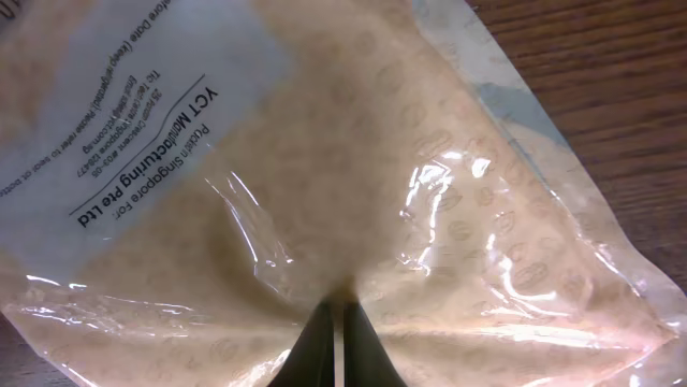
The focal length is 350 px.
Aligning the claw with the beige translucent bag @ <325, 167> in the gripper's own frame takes 0.4 cm left and 3.9 cm up.
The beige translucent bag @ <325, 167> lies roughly 4.2 cm from the fingertips.
